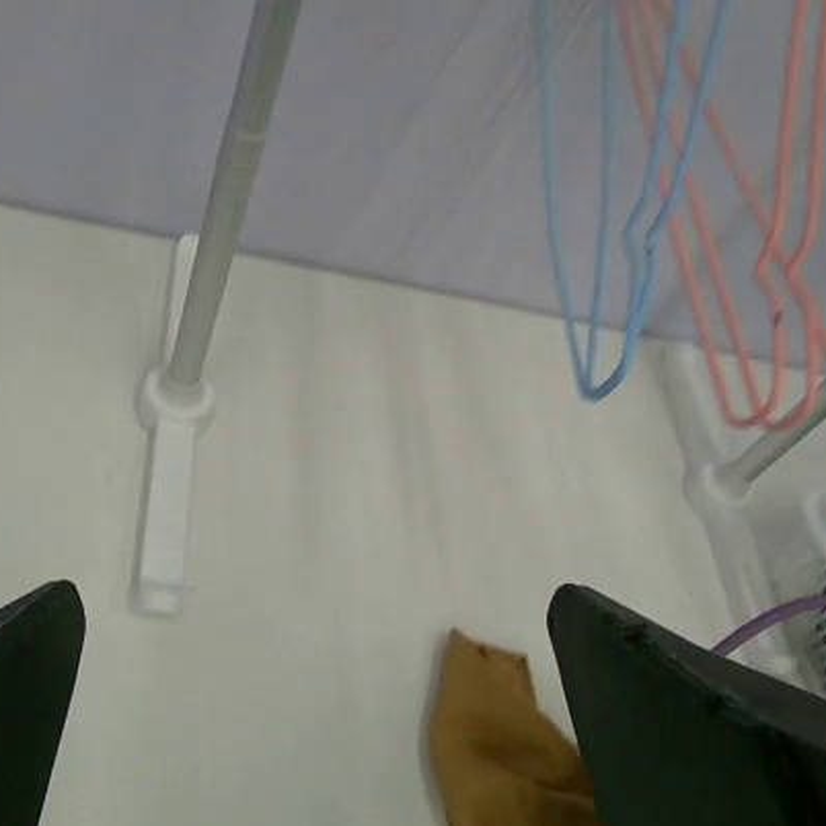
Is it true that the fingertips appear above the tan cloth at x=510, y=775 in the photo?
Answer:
Yes.
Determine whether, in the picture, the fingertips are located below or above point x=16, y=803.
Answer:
In the picture, the fingertips are above point x=16, y=803.
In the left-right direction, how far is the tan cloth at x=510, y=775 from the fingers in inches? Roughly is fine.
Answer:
Maybe 5 inches right.
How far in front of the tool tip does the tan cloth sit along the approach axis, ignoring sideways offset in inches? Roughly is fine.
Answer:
Something like 5 inches.
